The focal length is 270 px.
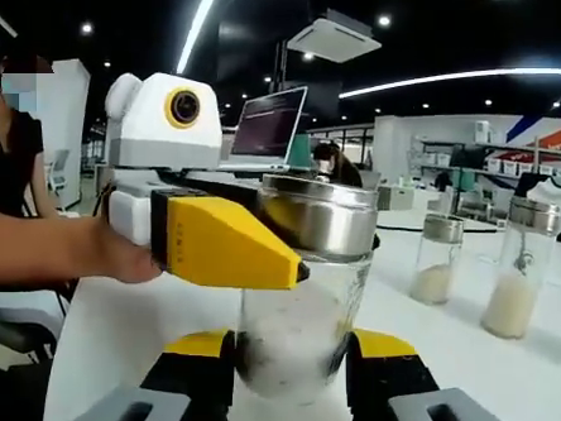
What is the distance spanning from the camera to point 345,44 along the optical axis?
2.815 m

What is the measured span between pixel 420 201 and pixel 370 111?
3151 mm

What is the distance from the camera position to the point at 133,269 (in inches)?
6.84

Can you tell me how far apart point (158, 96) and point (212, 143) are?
5.2cm

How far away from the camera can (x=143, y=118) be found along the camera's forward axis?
14.0 cm

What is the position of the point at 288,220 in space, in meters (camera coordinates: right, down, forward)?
(0.002, 0.003, 0.079)

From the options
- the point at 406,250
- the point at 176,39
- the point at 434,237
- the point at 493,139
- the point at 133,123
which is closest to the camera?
the point at 133,123

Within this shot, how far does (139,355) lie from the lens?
0.139 metres

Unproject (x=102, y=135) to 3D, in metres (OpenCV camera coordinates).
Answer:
(-4.271, -1.782, 5.198)

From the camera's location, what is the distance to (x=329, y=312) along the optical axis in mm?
79

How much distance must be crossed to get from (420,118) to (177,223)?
6.373 m

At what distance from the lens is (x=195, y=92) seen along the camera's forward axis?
0.519 feet

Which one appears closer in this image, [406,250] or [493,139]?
[406,250]

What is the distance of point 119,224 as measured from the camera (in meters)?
0.102

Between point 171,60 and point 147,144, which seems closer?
point 147,144

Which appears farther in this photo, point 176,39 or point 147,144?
point 176,39

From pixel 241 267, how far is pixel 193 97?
133mm

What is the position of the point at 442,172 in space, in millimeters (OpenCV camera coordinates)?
(3354, -794, 4763)

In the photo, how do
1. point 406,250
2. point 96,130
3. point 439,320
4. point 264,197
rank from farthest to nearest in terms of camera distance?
point 96,130 → point 406,250 → point 439,320 → point 264,197

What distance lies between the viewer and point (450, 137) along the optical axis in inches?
182.31

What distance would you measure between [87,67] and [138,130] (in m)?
6.017

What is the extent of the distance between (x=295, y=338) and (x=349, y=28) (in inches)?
128.95

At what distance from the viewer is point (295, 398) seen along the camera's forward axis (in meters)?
0.084
